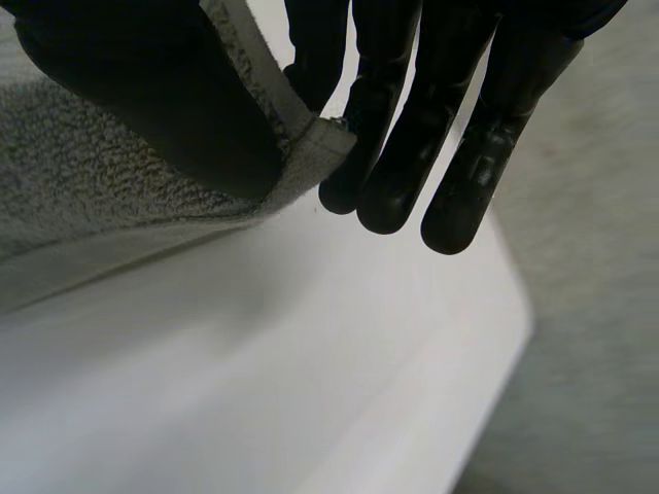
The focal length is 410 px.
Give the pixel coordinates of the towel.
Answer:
[83,197]

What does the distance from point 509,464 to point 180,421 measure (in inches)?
29.87

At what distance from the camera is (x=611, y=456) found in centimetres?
64.3

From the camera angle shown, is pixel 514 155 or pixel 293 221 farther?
pixel 514 155

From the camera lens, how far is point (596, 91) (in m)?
0.497

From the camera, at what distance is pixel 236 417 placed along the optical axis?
0.254 meters

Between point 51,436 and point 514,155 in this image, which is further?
point 514,155

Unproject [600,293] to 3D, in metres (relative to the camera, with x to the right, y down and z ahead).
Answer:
(0.391, 0.071, 0.571)

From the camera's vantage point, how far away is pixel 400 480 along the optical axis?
0.341 meters

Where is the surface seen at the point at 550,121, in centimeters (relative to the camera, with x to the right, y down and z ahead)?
(30.0, -16.3, 53.9)

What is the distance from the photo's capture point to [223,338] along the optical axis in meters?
0.263

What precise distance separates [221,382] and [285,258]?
0.338 ft

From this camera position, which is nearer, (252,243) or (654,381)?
(252,243)

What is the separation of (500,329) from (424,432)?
229 millimetres

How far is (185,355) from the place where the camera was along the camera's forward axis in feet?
0.796

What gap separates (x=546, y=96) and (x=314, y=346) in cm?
46.1

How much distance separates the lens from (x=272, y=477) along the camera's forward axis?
26.1 centimetres

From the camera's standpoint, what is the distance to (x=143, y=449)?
0.215 metres
